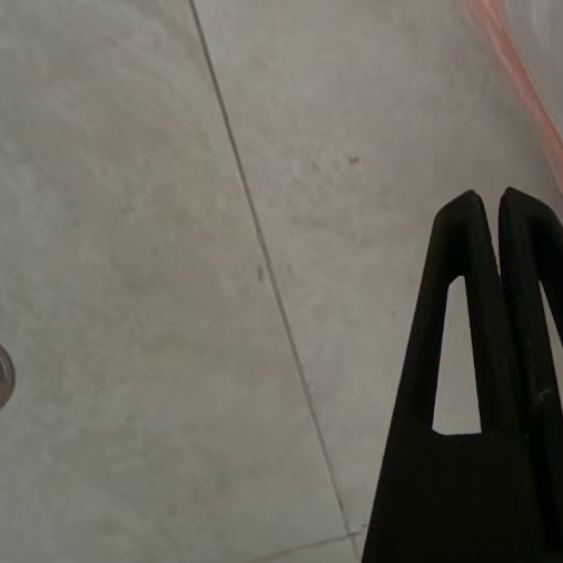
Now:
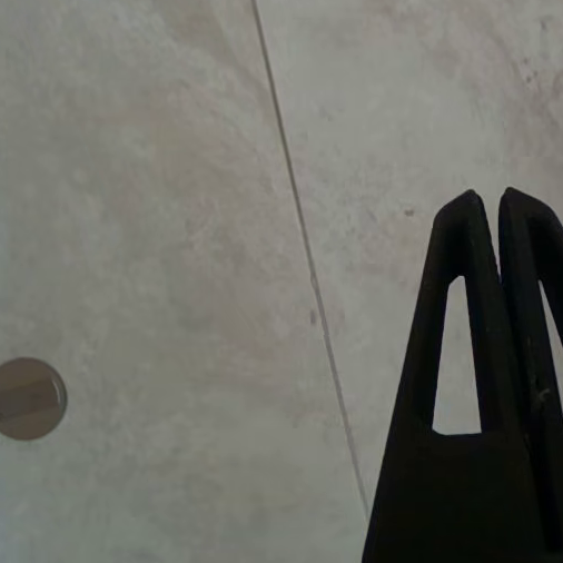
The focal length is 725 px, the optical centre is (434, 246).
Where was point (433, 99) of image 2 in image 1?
[370, 41]
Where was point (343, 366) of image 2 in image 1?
[295, 322]
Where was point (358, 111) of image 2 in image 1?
[293, 58]
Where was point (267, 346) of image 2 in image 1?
[216, 306]
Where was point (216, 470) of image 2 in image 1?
[173, 435]
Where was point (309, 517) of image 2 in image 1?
[272, 477]
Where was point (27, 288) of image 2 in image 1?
out of view
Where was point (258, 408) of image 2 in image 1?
[212, 371]
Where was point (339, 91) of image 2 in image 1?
[272, 39]
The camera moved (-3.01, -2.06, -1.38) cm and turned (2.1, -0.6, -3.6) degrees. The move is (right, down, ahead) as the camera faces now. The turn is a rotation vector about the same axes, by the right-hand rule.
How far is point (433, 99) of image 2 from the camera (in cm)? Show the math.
In image 1: (370, 41)
Lens distortion: small
Corrected for the turn = (370, 41) rotated by (-2.1, 0.6, 3.6) degrees = (390, 66)
Parallax in x = 390 - 433 = -43 px
Pixels from centre = 390 - 434 = -44 px
Depth = (focal length · move right - pixels from centre · move ahead) / parallax = (725 · (-3.01) - (-44) · (-1.38)) / (-43) = (-2182.25 - 60.72) / (-43) = -2242.97 / (-43) = 52.2 cm
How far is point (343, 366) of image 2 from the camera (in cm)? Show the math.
In image 1: (295, 322)
Lens distortion: small
Corrected for the turn = (295, 322) rotated by (-2.1, 0.6, 3.6) degrees = (297, 340)
Parallax in x = 297 - 343 = -46 px
Pixels from centre = 297 - 434 = -137 px
Depth = (focal length · move right - pixels from centre · move ahead) / parallax = (725 · (-3.01) - (-137) · (-1.38)) / (-46) = (-2182.25 - 189.06) / (-46) = -2371.31 / (-46) = 51.6 cm
